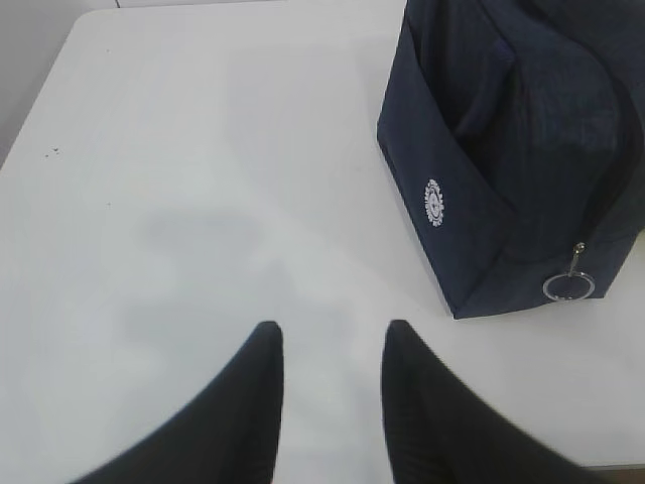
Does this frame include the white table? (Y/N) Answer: Y.
